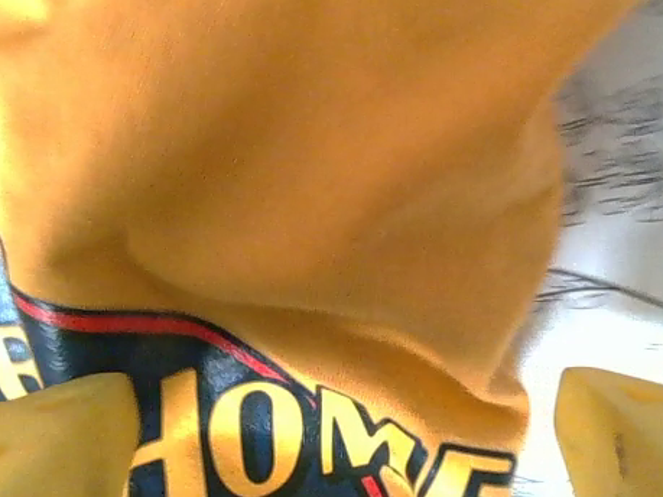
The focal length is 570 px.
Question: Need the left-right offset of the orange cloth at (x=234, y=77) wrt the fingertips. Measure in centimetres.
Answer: left 1.9 cm

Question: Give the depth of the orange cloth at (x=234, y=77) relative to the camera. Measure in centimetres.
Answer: 9.9 cm

